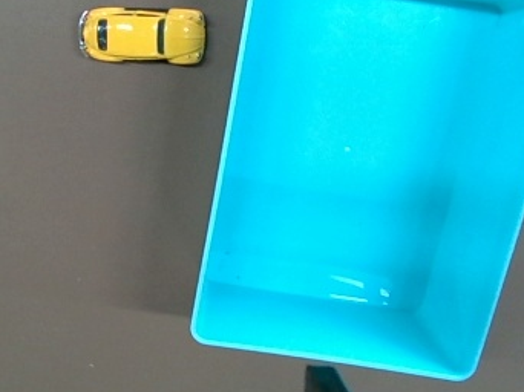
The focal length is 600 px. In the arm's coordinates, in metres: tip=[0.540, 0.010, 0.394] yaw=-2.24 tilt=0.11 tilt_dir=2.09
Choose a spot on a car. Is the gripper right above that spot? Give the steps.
Car: at (141, 36)
Spot straight below the gripper: (177, 135)
Error right in the image ≈ -0.028 m
Error up in the image ≈ 0.092 m
Image right, in the arm's axes = (cos(yaw), sin(yaw)) = (cos(-2.24), sin(-2.24)) = (-0.620, -0.784)
Image up, in the arm's axes = (-sin(yaw), cos(yaw)) = (0.784, -0.620)
Move = error right × image right + error up × image up = -0.028 × (-0.620, -0.784) + 0.092 × (0.784, -0.620) = (0.089, -0.035) m
Target = tip + move = (0.540, 0.010) + (0.089, -0.035) = (0.629, -0.025) m
Distance to move = √(0.089² + (-0.035)²) = 0.096 m
Lined up (within 0.02 m)? 0.096 ≥ 0.02, so no
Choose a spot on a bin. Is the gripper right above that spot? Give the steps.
Bin: at (354, 146)
Spot straight below the gripper: (177, 135)
Error right in the image ≈ 0.167 m
Error up in the image ≈ -0.011 m
Image right, in the arm's axes = (cos(yaw), sin(yaw)) = (cos(-2.24), sin(-2.24)) = (-0.620, -0.784)
Image up, in the arm's axes = (-sin(yaw), cos(yaw)) = (0.784, -0.620)
Move = error right × image right + error up × image up = 0.167 × (-0.620, -0.784) + (-0.011) × (0.784, -0.620) = (-0.112, -0.124) m
Target = tip + move = (0.540, 0.010) + (-0.112, -0.124) = (0.428, -0.114) m
Distance to move = √((-0.112)² + (-0.124)²) = 0.167 m
Lined up (within 0.02 m)? 0.167 ≥ 0.02, so no
